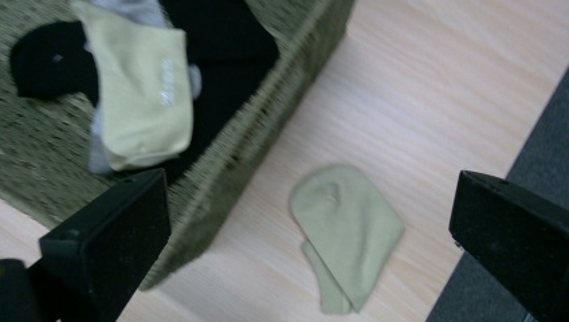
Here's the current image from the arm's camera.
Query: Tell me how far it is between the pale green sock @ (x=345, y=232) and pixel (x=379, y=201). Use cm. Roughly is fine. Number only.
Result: 4
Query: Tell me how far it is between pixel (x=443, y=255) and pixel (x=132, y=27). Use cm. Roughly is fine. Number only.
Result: 34
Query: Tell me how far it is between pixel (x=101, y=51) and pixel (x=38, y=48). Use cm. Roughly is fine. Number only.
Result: 10
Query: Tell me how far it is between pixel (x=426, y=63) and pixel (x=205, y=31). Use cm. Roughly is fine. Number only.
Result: 22
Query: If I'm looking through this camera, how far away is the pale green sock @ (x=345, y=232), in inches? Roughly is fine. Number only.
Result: 11
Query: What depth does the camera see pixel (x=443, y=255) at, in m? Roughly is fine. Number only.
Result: 0.26
